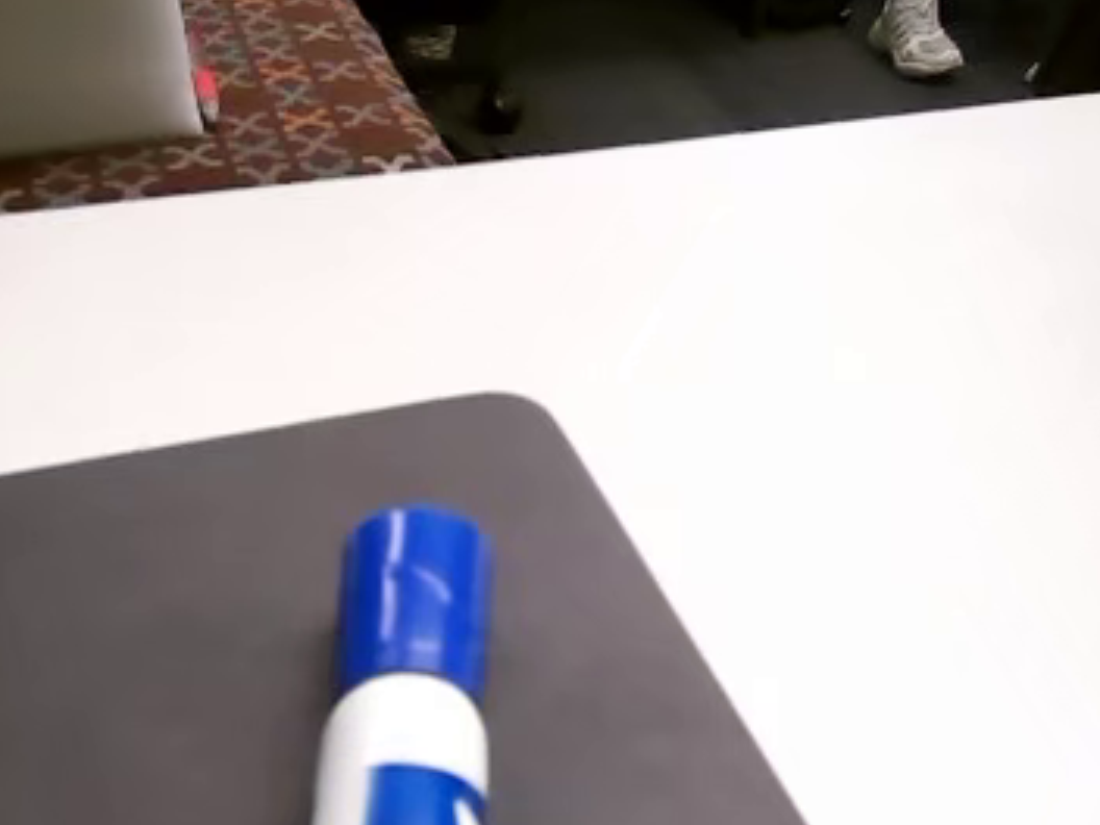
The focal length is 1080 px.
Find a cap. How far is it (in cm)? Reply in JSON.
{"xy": [420, 564], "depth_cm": 11.6}
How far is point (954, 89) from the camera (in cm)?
207.5
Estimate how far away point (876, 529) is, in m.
0.154
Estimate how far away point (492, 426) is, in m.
0.161
